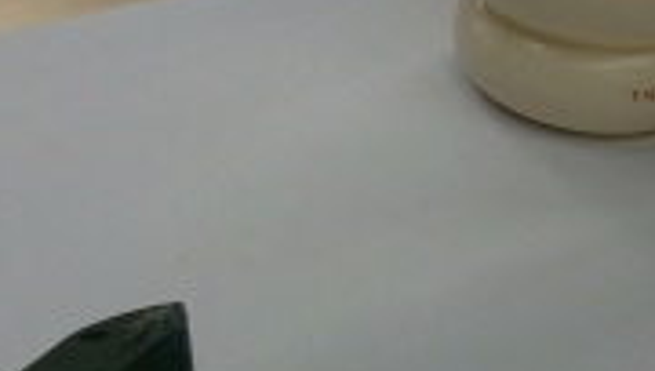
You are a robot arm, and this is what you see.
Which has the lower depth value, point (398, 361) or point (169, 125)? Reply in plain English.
Point (398, 361) is nearer the lens.

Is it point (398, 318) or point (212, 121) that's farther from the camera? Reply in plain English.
I'd go with point (212, 121).

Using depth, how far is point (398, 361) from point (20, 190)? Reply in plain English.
Around 14 cm.

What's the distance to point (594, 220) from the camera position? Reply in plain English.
23 cm from the camera.

